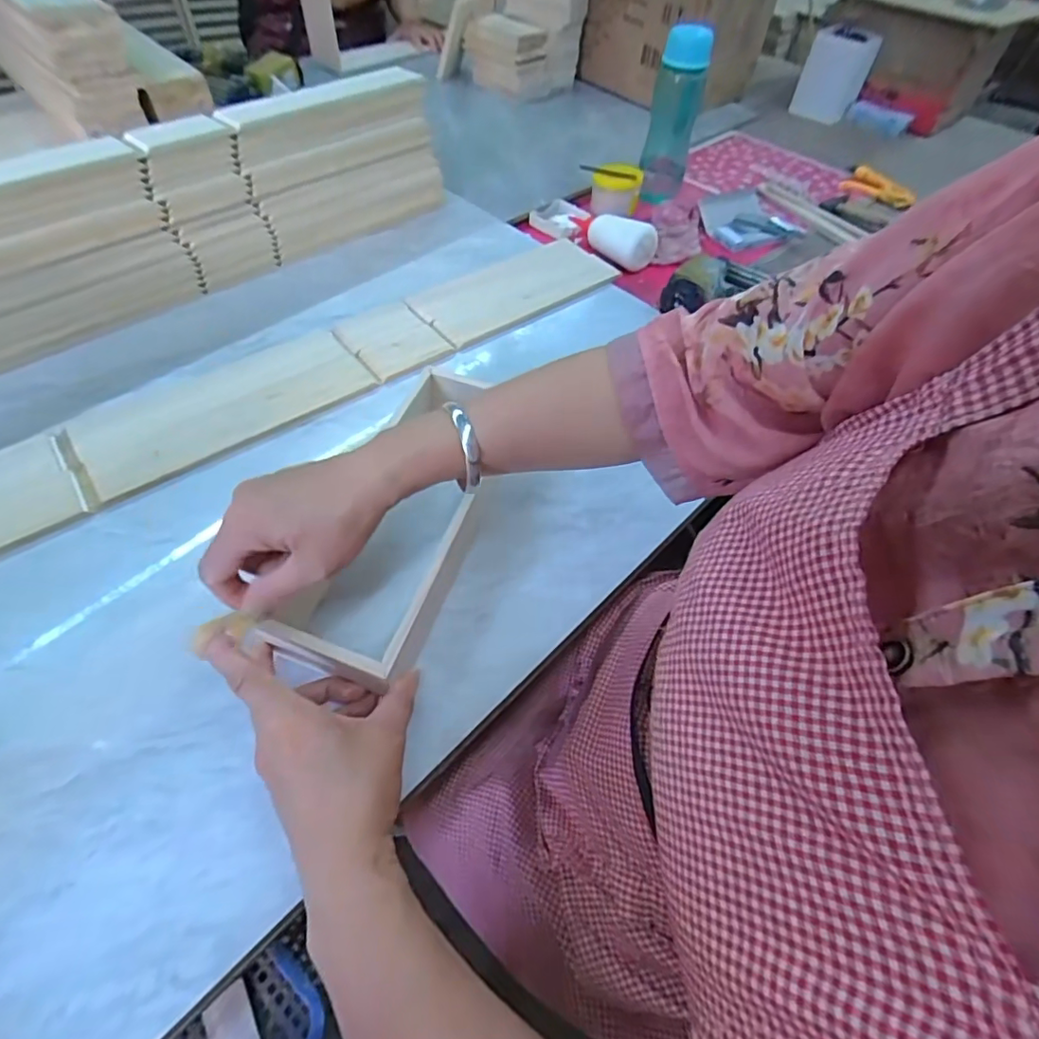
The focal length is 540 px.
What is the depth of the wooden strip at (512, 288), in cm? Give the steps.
Opposite edges: (429, 325), (597, 257)
Physical span ≈ 24.0 cm
Span in pixels = √((597 − 429)² + (325 − 257)²) = 181 px
Distance = focal length × physical span ÷ span in pixels = 540 × 24.0 ÷ 181 = 71.6 cm
